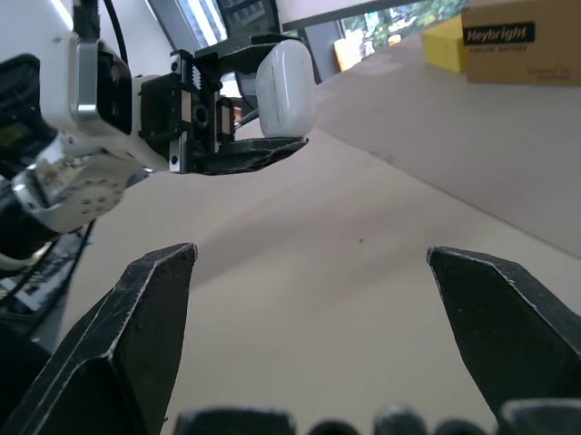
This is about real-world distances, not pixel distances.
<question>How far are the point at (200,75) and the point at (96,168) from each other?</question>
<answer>10.6 cm</answer>
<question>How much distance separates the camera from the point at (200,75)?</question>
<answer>22.7 cm</answer>
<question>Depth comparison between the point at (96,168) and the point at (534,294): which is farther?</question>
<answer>the point at (96,168)</answer>
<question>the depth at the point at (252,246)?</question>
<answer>36.3 cm</answer>
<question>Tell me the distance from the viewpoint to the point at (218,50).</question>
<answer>22.3 cm</answer>
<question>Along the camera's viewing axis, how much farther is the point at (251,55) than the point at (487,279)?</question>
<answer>14.1 cm</answer>
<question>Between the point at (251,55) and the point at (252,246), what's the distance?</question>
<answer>19.6 cm</answer>
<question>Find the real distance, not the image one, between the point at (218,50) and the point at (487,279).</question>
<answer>20.9 cm</answer>
